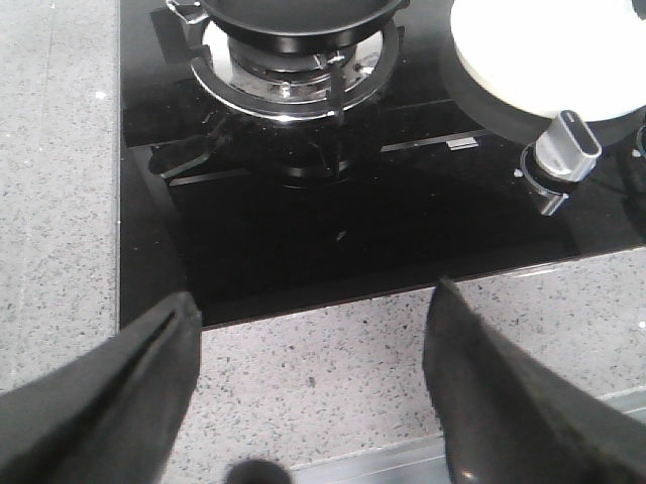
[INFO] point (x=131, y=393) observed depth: 8 centimetres
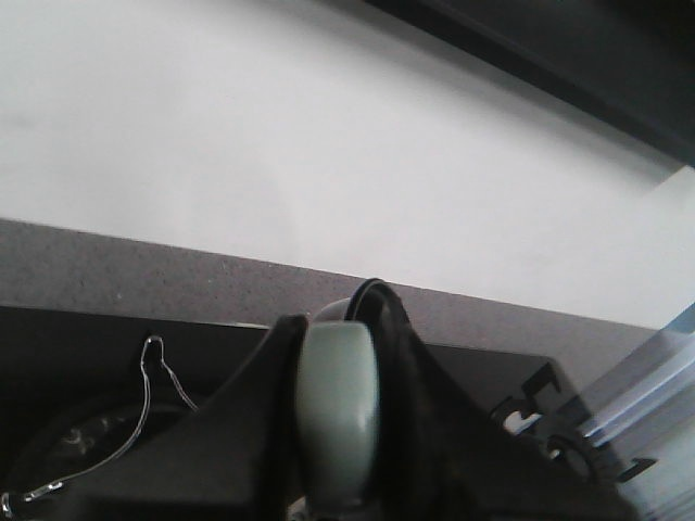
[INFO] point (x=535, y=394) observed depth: 63 centimetres
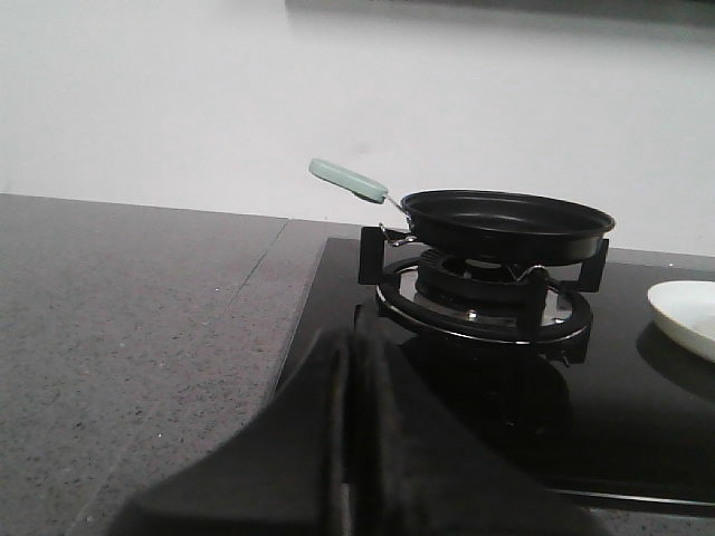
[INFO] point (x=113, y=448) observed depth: 26 centimetres
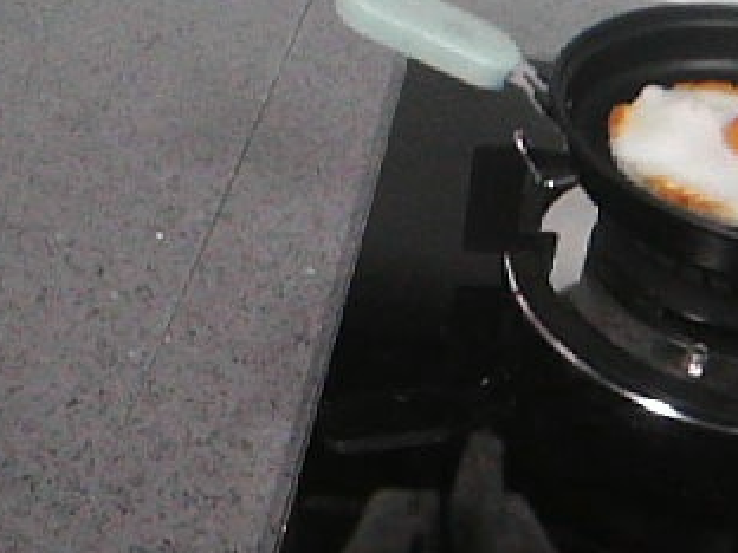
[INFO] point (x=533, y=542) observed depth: 10 centimetres
